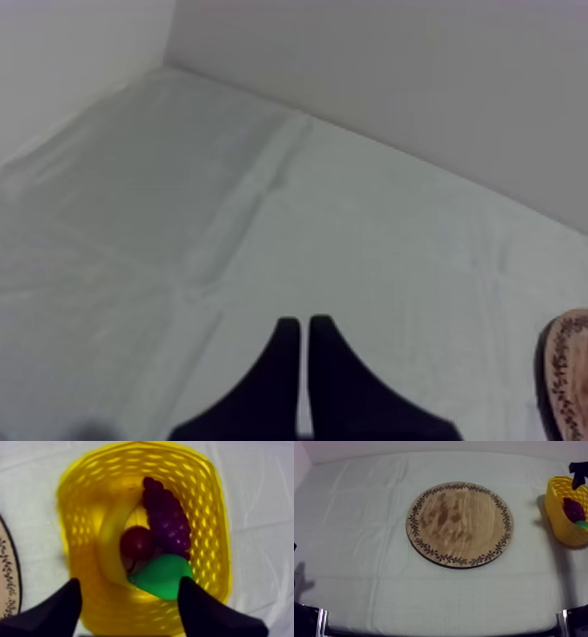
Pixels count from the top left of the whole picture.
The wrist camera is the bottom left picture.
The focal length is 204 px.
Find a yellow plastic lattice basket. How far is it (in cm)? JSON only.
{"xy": [211, 509], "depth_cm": 23.3}
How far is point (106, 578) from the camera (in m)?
0.276
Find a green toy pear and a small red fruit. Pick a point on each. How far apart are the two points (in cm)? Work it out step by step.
Green toy pear: pixel (163, 577), depth ≈ 25.0 cm
Small red fruit: pixel (136, 542), depth ≈ 26.1 cm
Gap across the image ≈ 5.4 cm
Depth gap = 26.1 - 25.0 = 1.1 cm
Straight-line distance = √(gap across the image² + depth gap²) = √(5.4² + 1.1²) = 5.5 cm
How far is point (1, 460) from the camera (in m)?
0.266
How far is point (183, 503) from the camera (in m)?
0.279
